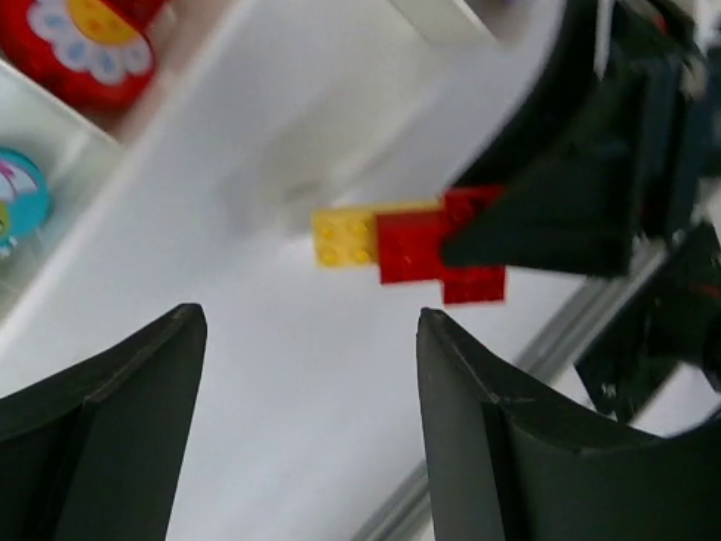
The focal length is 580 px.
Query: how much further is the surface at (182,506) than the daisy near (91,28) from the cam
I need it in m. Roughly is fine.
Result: around 0.12 m
